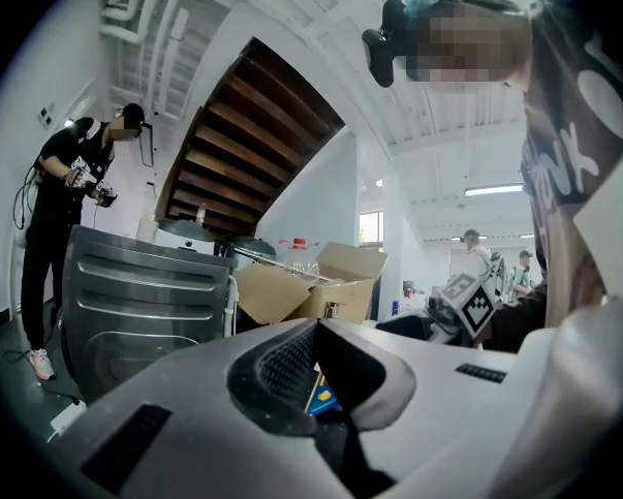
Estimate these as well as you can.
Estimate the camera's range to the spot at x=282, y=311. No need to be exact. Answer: Roughly 49 centimeters
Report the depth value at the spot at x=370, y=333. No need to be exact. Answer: Roughly 8 centimeters
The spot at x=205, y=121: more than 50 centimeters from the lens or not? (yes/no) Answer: Yes
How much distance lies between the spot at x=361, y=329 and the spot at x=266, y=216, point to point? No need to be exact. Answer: Roughly 239 centimeters
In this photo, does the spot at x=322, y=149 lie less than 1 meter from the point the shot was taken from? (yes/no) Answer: No
